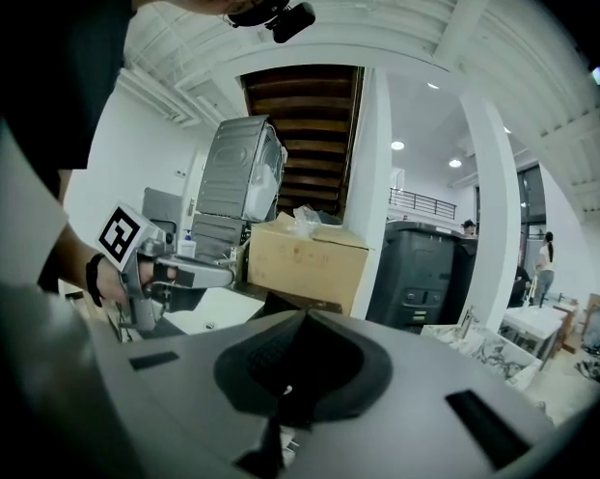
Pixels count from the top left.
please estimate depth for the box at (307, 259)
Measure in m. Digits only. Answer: 0.588
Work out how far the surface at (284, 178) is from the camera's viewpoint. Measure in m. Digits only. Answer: 2.268
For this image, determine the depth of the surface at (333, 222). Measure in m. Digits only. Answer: 1.492
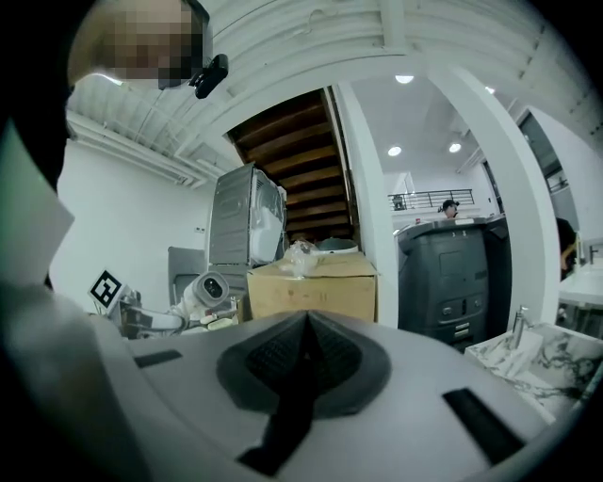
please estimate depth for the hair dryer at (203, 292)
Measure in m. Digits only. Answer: 0.212
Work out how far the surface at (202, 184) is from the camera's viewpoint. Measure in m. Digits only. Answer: 2.076
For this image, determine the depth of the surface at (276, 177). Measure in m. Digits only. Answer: 1.949
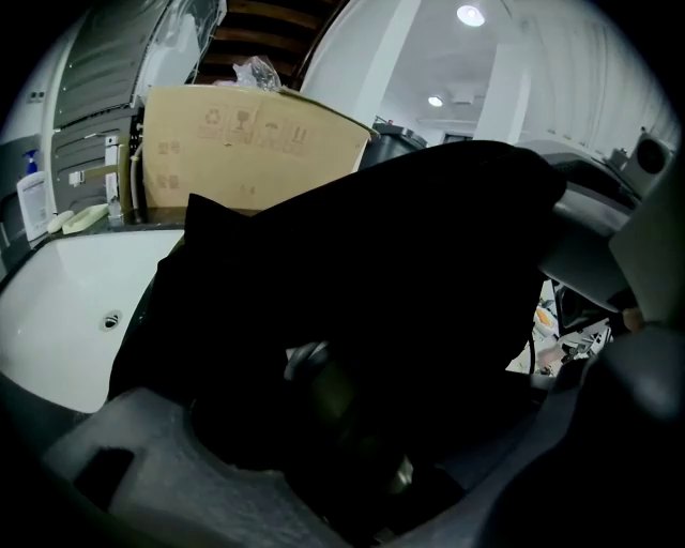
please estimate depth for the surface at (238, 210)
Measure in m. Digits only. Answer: 0.344
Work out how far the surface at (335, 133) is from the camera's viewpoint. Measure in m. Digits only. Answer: 0.302
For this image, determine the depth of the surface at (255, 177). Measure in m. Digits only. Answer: 0.308
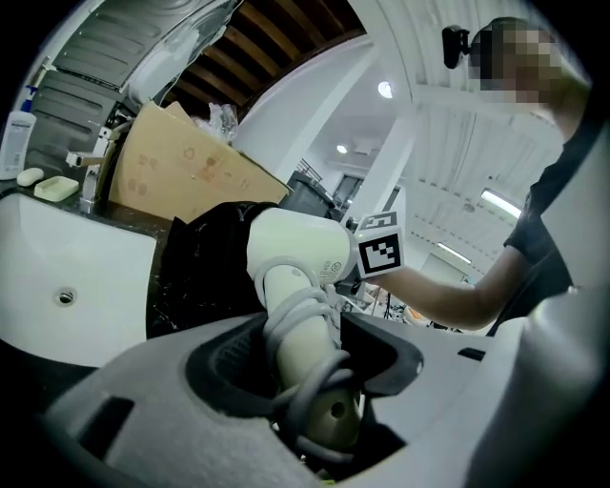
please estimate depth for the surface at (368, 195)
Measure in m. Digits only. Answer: 1.268
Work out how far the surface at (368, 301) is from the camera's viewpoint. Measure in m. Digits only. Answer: 0.912
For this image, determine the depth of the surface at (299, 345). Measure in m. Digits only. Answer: 0.075
